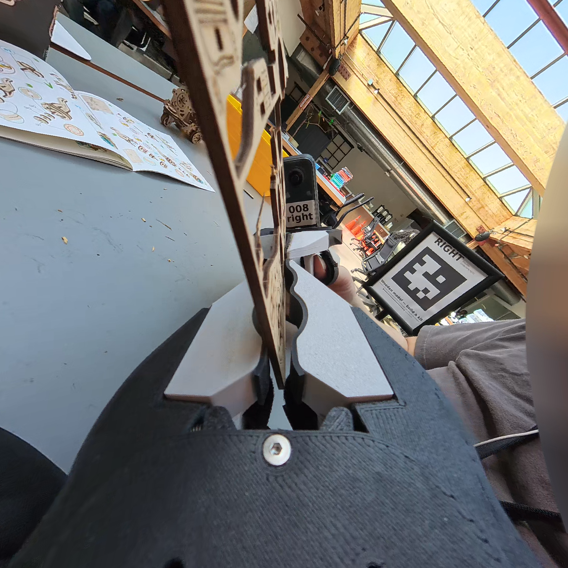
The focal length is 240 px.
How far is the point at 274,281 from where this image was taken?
0.091 meters

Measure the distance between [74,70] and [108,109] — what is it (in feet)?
0.333

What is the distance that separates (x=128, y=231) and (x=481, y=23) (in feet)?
16.801

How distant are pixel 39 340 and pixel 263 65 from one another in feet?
0.537

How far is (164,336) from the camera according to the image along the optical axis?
177 mm

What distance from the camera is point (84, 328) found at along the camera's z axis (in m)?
0.143

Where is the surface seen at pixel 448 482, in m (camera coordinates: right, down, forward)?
(0.033, 0.040, 0.048)

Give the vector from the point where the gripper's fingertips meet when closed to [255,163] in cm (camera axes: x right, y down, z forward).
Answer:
(-7.0, -28.3, 43.6)

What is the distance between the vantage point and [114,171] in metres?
0.258

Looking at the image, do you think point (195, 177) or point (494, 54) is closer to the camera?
point (195, 177)

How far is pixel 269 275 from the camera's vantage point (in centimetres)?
7.8

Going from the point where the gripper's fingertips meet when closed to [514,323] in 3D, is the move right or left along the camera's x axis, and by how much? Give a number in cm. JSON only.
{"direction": "right", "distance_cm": 32.8}

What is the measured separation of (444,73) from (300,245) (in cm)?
495.9

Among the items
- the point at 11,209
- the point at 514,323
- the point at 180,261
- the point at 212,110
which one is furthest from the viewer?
the point at 514,323

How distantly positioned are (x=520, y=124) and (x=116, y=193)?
16.734 ft

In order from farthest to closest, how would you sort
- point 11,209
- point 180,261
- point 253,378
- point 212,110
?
point 180,261
point 11,209
point 253,378
point 212,110

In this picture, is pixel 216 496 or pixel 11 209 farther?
pixel 11 209

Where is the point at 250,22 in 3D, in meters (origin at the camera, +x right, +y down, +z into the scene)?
(-0.510, -3.971, 3.617)

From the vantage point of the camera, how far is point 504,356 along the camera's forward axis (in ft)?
0.923

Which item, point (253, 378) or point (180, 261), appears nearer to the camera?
point (253, 378)

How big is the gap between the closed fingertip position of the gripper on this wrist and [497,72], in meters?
5.030

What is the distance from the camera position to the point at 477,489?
48 millimetres

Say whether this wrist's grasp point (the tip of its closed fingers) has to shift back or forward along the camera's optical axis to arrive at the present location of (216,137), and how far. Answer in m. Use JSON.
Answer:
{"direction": "back", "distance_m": 0.111}

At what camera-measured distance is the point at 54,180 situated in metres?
0.197

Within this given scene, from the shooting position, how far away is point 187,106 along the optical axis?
17.33 inches

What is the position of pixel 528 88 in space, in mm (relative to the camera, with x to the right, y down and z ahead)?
(3256, -2605, 3177)

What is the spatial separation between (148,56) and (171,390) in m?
4.453
